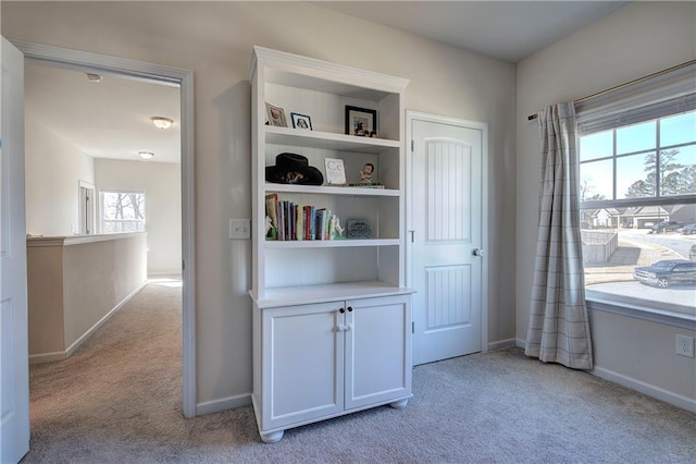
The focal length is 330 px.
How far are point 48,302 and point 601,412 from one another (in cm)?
424

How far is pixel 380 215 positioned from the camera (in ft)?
7.91

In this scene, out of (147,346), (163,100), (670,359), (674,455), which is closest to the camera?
(674,455)

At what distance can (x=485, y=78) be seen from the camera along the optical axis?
2.97 meters

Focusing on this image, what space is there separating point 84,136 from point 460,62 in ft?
19.2

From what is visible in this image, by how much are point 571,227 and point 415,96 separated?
1593 mm

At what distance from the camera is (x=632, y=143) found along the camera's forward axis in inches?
91.7

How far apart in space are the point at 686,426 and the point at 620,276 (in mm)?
960

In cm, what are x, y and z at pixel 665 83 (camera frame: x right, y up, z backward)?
(203, 95, -209)

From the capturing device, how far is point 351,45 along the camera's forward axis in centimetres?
239

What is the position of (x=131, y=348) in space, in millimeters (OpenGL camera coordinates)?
(-2032, -1085, -3055)

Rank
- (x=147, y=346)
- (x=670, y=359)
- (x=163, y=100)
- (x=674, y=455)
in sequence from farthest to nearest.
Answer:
(x=163, y=100)
(x=147, y=346)
(x=670, y=359)
(x=674, y=455)

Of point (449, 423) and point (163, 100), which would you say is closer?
point (449, 423)

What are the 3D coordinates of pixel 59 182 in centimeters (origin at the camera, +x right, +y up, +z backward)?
(-472, 81, -533)

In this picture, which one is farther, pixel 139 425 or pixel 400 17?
pixel 400 17

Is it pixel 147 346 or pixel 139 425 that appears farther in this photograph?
pixel 147 346

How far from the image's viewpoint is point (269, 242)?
72.8 inches

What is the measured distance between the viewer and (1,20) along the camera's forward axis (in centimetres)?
168

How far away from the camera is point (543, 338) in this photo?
2.66 meters

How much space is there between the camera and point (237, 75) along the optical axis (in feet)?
6.77

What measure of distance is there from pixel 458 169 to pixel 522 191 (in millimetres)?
717

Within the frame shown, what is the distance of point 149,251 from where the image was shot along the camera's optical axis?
7.45 meters

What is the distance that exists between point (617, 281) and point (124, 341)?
434 centimetres
